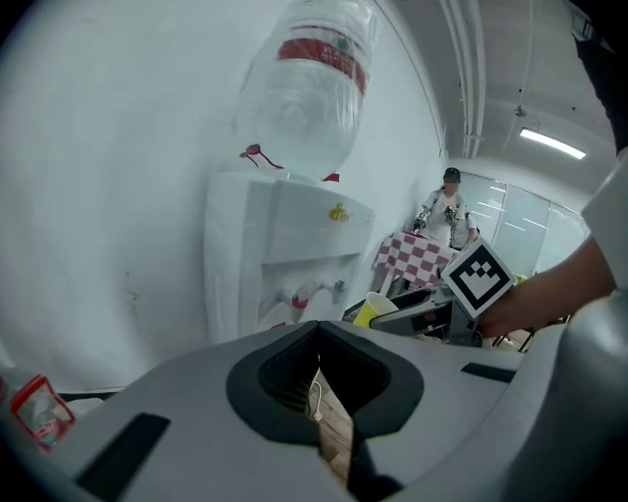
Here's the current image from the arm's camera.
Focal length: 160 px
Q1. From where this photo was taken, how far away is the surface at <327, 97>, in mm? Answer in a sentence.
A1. In camera coordinates, the surface at <327, 97> has a depth of 194 mm.

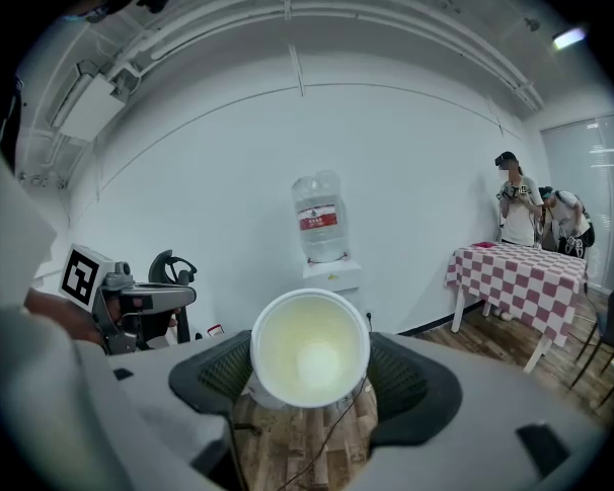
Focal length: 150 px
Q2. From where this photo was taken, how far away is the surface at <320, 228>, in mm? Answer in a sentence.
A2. In camera coordinates, the surface at <320, 228> has a depth of 705 mm.

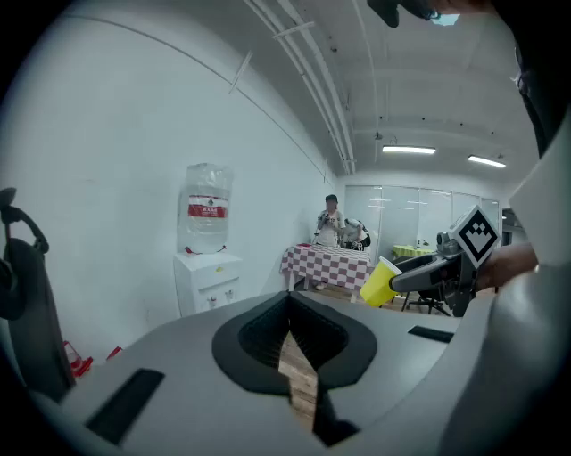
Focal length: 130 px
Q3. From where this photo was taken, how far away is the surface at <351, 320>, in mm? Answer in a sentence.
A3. In camera coordinates, the surface at <351, 320> has a depth of 62 mm.

